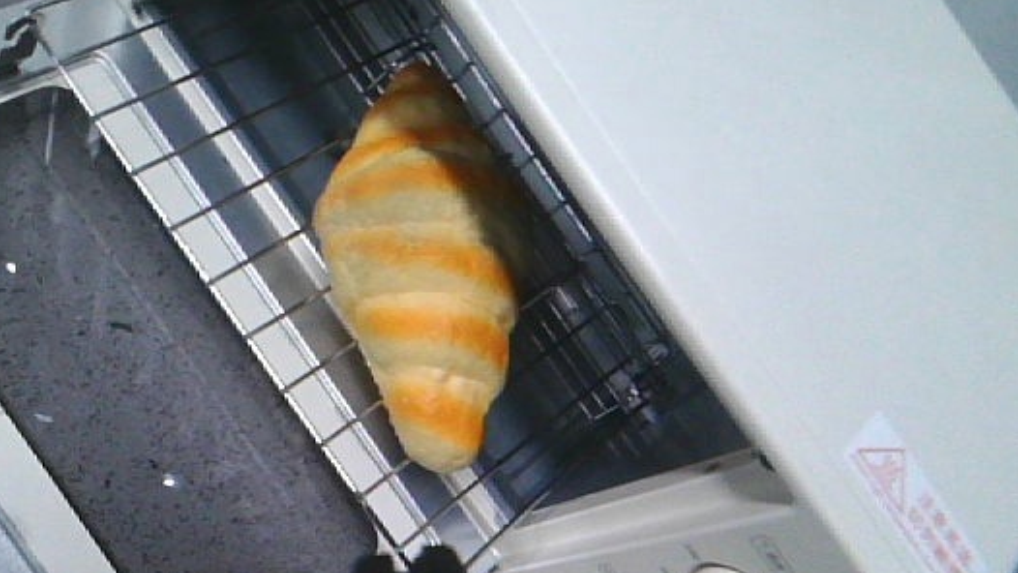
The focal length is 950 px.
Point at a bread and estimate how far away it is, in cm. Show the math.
Location: (420, 211)
Endpoints: (365, 116), (496, 395)
Size in pixels = √((496 − 365)² + (395 − 116)²) = 308 px
Real size ≈ 10.8 cm
Distance from the camera = focal length × real size / size in pixels = 950 × 10.8 / 308 = 33.3 cm
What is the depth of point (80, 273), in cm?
38.0
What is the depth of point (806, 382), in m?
0.26
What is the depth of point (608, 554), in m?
0.31
